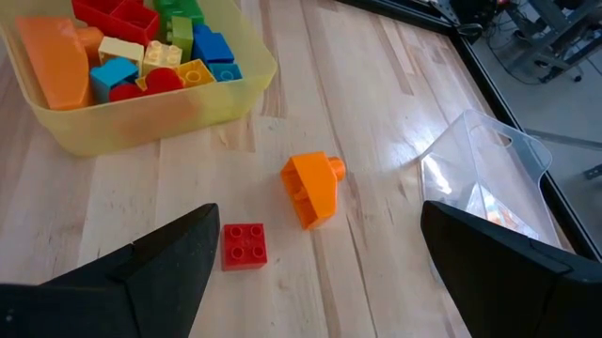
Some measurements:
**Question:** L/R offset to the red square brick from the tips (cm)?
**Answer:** left 5.3 centimeters

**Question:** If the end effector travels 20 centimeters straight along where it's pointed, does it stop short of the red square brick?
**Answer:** no

